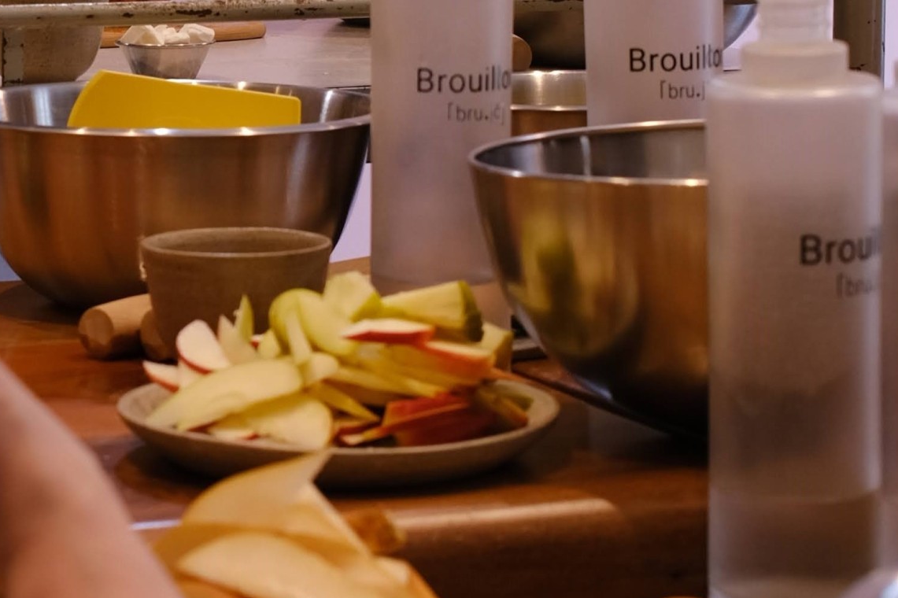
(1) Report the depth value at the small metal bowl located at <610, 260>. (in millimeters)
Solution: Roughly 1508 millimeters from the viewpoint.
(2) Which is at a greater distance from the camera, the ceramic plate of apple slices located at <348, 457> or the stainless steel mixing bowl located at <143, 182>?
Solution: The stainless steel mixing bowl is farther.
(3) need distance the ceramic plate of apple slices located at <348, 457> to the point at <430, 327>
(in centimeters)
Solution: Straight line: 9.3 centimeters.
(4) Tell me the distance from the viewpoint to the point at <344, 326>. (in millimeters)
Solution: Roughly 1562 millimeters from the viewpoint.
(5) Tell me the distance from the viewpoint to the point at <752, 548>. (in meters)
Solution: Maybe 1.341 meters.
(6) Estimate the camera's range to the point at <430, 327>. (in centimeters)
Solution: About 155.2 centimeters.
